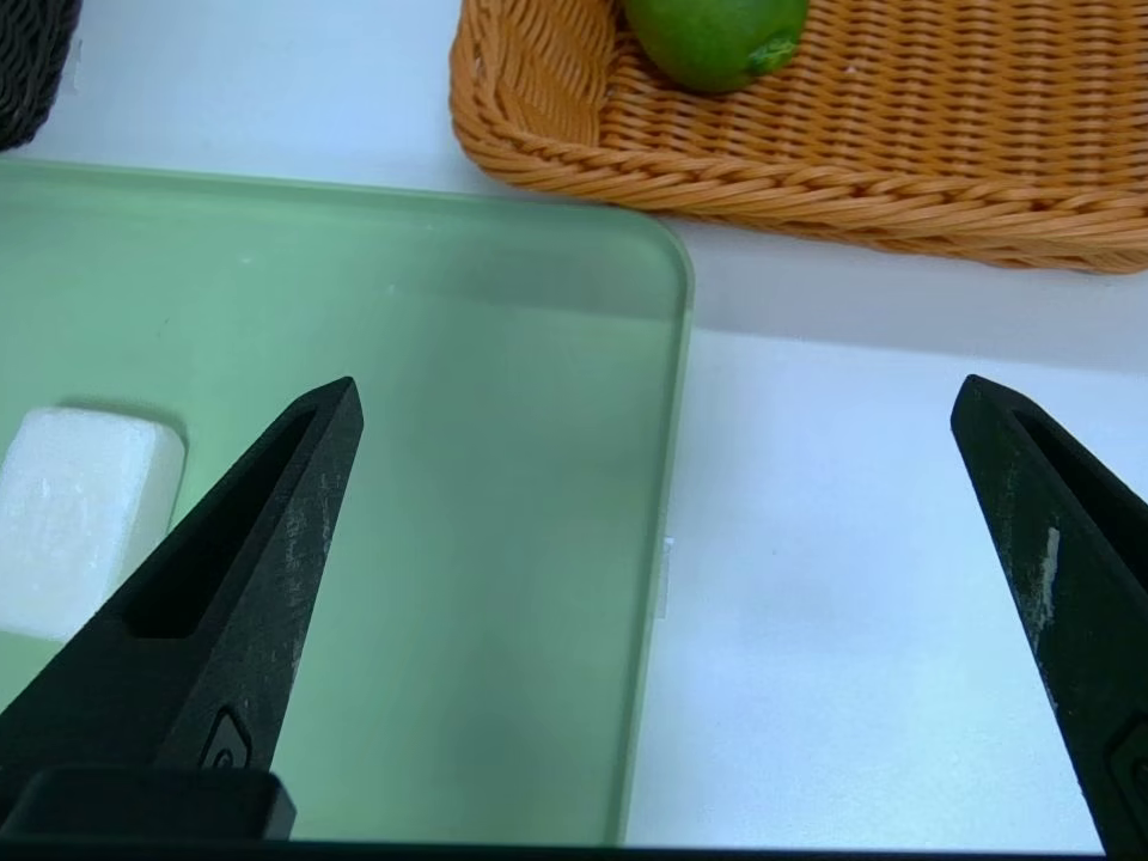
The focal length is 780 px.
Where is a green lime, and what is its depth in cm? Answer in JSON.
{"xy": [714, 37], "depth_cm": 28.3}
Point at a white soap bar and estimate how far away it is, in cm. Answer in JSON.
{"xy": [74, 521], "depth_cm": 28.8}
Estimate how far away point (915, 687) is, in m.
0.274
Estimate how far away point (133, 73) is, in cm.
37.3
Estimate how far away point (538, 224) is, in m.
0.326
